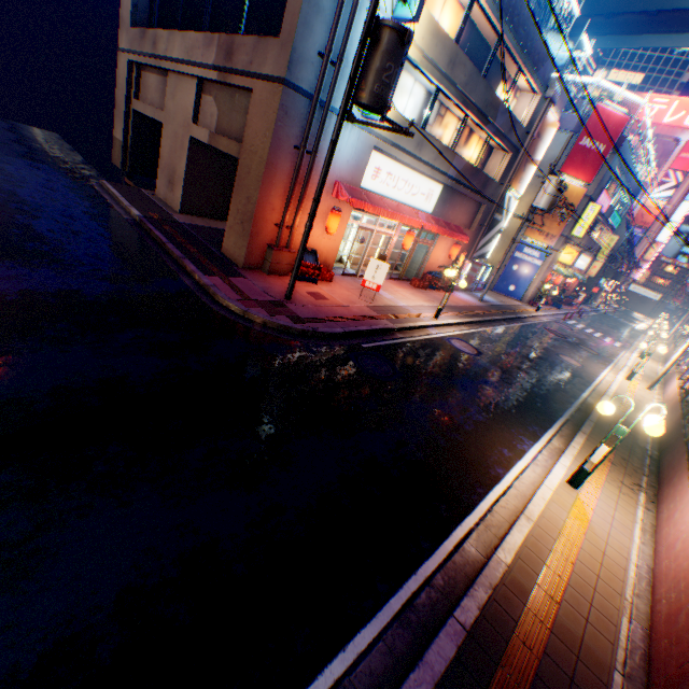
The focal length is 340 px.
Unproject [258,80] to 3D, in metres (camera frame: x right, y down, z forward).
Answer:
(-2.67, -8.24, 10.73)

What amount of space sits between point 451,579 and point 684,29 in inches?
1789

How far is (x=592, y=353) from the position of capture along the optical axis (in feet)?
70.9

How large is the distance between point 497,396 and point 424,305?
7075 mm

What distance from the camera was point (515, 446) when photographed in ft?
27.8

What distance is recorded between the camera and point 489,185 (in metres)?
20.4

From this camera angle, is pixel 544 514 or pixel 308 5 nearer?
pixel 544 514

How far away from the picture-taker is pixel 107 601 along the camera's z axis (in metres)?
3.31

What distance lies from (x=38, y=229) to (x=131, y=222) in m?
3.69

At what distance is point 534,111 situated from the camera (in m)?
19.4

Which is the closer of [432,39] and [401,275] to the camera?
[432,39]

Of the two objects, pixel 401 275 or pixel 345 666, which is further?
pixel 401 275

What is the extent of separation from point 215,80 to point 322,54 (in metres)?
4.75

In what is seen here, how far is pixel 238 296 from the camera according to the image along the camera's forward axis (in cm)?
1006

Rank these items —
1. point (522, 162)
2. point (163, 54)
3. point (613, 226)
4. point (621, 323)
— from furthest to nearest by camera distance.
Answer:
point (621, 323) > point (613, 226) > point (522, 162) > point (163, 54)

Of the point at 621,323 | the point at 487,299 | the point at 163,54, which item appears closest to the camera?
the point at 163,54

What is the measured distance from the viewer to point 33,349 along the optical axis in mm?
5809

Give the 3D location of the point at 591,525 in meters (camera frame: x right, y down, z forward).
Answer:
(4.63, 3.40, 6.46)

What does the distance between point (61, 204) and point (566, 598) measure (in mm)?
17537

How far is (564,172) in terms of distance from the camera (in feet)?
80.7

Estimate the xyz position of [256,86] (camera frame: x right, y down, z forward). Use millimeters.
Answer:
(-2756, -8098, 10820)

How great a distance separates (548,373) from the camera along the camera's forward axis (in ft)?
48.5

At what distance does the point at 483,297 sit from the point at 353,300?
14.8 m
